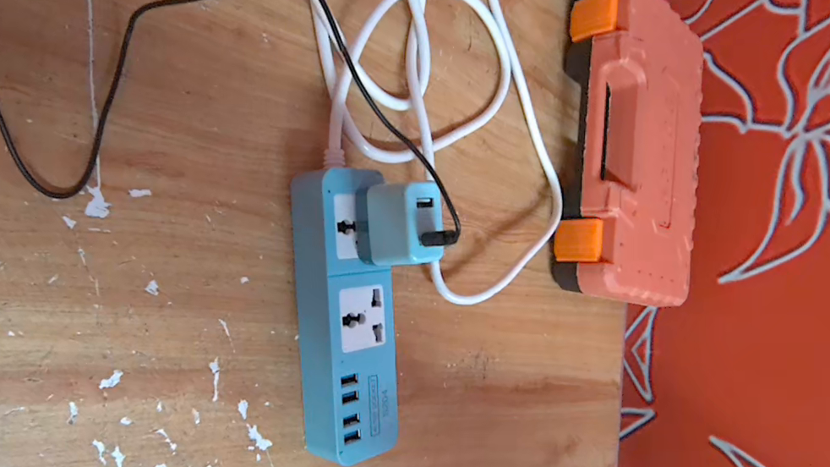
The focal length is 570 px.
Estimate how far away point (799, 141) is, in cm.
58.8
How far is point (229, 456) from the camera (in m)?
0.31
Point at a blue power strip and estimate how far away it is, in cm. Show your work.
Position in the image: (346, 289)
Edge pixels: (336, 168), (354, 464)
Size in the image = √((354 - 336)² + (464 - 168)²) = 297 px
Actual size ≈ 15.8 cm
Depth = focal length · actual size / size in the image = 570 · 15.8 / 297 = 30.3 cm
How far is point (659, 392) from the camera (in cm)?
66.5
